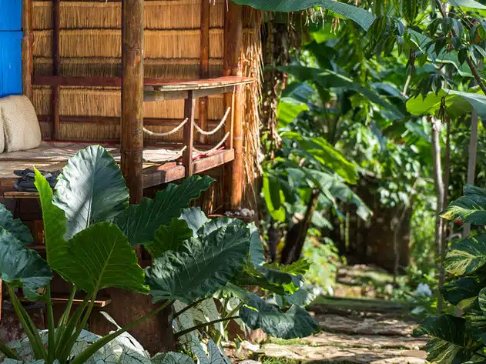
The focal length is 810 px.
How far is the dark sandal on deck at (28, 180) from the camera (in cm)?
477.3
